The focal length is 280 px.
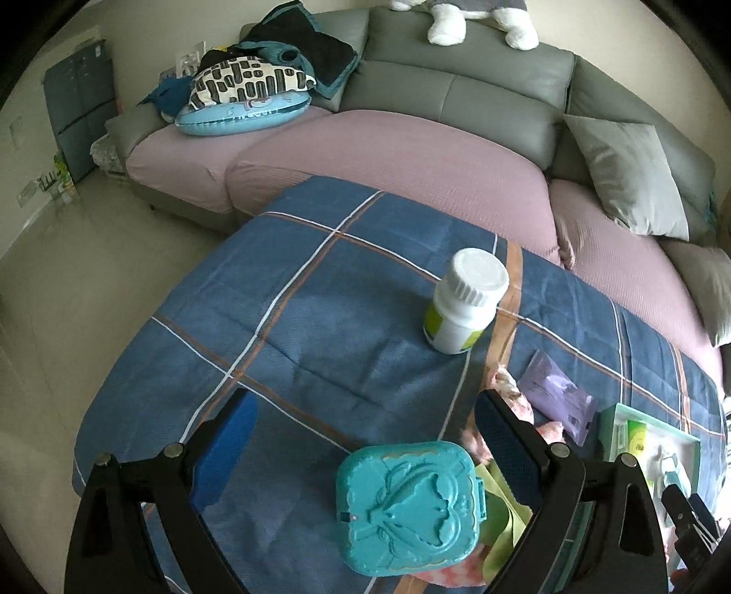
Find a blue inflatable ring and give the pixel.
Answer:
[241, 114]

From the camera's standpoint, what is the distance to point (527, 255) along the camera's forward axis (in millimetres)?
361

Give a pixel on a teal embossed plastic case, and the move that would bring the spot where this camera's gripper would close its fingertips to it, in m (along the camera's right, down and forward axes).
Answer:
(408, 507), offset (0.024, 0.067, -0.009)

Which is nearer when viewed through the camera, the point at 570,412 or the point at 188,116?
the point at 570,412

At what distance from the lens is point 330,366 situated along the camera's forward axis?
251 millimetres

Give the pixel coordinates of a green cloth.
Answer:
(500,516)

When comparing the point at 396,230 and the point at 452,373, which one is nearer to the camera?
the point at 452,373

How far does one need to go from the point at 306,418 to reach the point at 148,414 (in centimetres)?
15.9

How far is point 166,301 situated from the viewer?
27.3cm

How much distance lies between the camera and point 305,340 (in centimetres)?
26.1

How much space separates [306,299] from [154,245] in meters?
1.194

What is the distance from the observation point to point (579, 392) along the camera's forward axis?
0.232m

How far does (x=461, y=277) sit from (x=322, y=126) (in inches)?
26.23

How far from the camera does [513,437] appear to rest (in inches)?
2.99

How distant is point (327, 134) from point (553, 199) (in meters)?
0.625

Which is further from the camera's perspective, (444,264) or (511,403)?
(444,264)

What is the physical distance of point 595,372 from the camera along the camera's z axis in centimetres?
25.2

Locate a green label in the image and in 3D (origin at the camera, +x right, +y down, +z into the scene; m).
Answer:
(433, 322), at (0.064, 0.007, 0.250)

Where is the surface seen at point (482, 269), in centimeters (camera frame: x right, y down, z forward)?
(9.3, -3.5, 20.5)

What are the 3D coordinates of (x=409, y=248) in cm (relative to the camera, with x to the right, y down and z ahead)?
(5.6, -8.2, 33.9)

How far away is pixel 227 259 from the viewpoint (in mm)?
310
